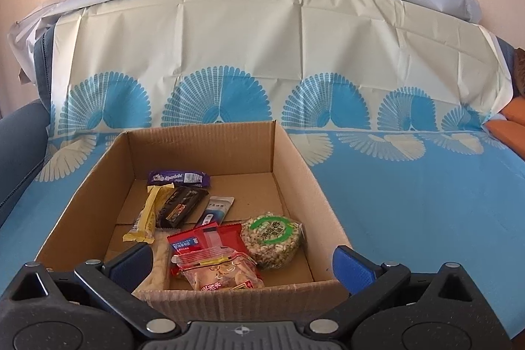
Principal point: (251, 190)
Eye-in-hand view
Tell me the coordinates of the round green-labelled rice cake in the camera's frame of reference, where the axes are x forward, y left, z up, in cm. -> (32.4, -3.4, -7.0)
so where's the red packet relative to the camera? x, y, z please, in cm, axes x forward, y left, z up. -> (30.5, 4.2, -6.6)
